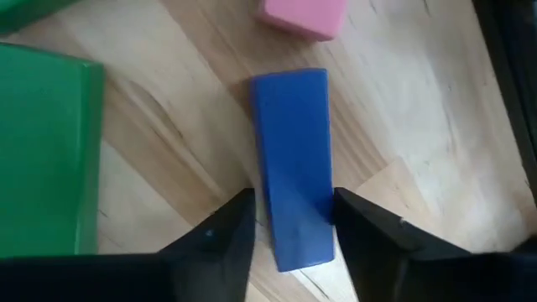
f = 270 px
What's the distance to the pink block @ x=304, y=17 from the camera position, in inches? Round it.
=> 4 inches
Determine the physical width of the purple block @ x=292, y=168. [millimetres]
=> 25 millimetres
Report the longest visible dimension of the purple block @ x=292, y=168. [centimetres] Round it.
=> 7 centimetres
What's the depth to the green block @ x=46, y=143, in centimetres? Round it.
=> 8 centimetres
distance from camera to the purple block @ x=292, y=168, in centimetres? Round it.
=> 9 centimetres
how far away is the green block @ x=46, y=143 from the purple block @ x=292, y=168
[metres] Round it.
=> 0.07 metres
